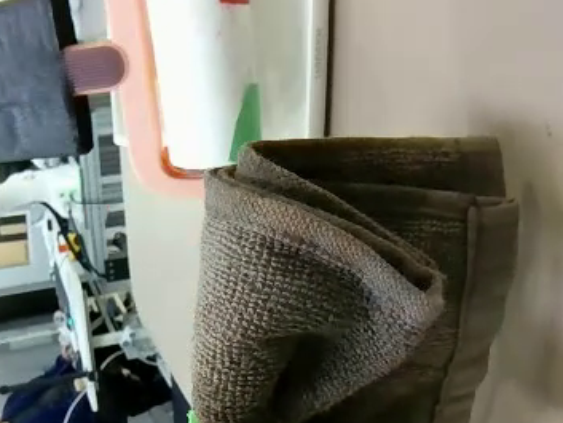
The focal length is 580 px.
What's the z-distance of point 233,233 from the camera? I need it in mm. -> Close to 116 mm.
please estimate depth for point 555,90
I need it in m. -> Depth: 0.166 m.
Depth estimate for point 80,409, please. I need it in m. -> Around 2.342 m.
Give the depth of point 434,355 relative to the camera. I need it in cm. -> I'd say 15.2 cm.
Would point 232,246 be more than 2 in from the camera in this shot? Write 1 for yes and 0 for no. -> 1
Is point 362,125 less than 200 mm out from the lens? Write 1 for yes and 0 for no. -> 0
